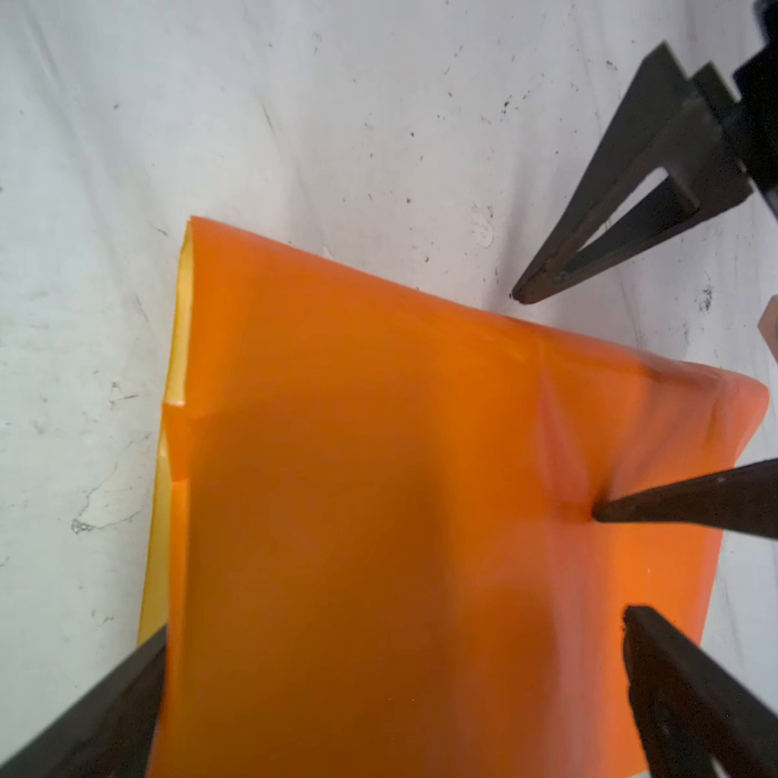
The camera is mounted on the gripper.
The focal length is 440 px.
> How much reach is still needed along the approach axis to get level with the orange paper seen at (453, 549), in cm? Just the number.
2.7
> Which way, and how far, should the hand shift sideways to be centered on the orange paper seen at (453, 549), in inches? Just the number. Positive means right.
0.5
